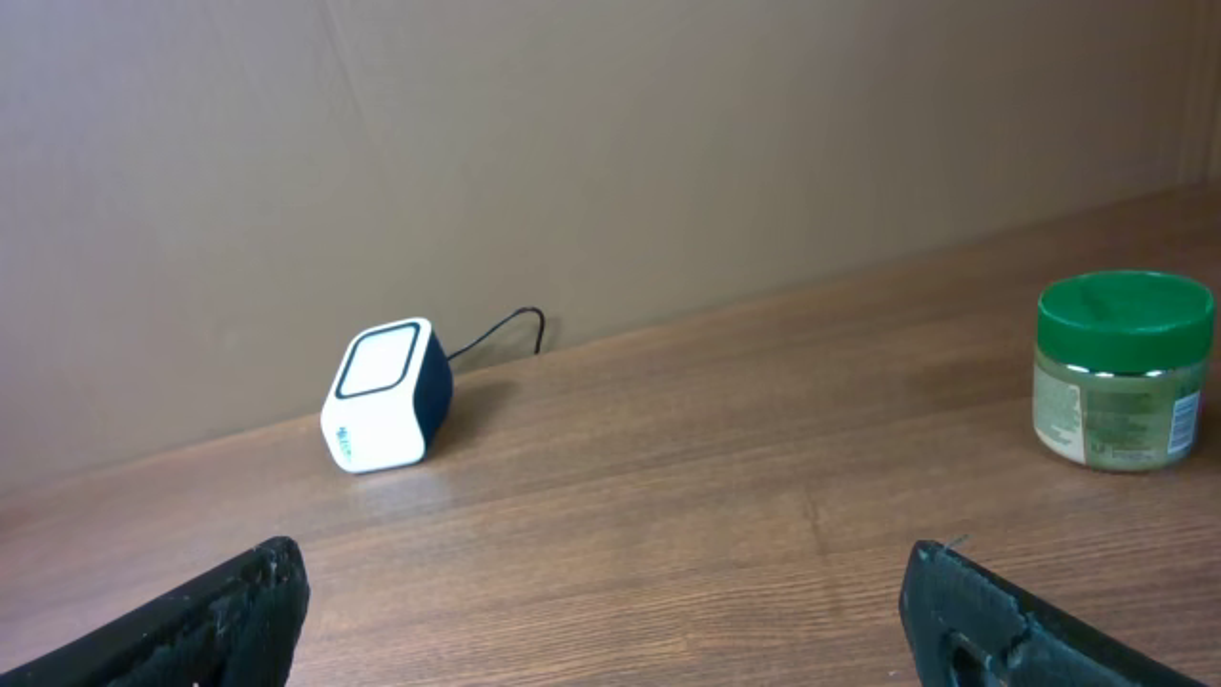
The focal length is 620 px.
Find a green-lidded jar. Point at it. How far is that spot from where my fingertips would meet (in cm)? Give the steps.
Where the fingertips would meet: pixel (603, 569), depth ≈ 9.5 cm
Green-lidded jar: pixel (1126, 321), depth ≈ 28.3 cm
Ahead = object depth − fingertip depth = 28.3 − 9.5 = 18.8 cm
Right of the fingertips ≈ 24.1 cm
Down from the fingertips ≈ -4.4 cm
Straight-line distance = √(ahead² + right² + down²) = √(18.8² + 24.1² + (-4.4)²) = 30.9 cm
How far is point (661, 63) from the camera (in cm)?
54.1
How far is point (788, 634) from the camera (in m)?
0.285
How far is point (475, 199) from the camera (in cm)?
59.5
